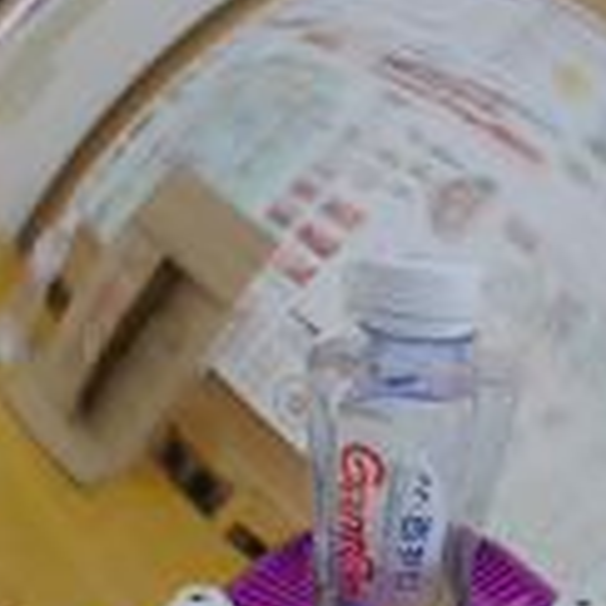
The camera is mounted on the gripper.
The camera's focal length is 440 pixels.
- Judging from the image, how far is the surface at (603,106) from the surface at (176,230)?
- ~32.8 inches
- Seen from the camera, which is farther off, the surface at (603,106) or the surface at (116,166)?
- the surface at (116,166)
- Tell me the distance from the camera to the surface at (186,131).
- ~35.4 inches
- Compare the depth of the surface at (136,444) and the surface at (414,96). Which is farther?
- the surface at (414,96)
- How far away does the surface at (176,230) sit from the point where this was shot?
- ~22.9 inches
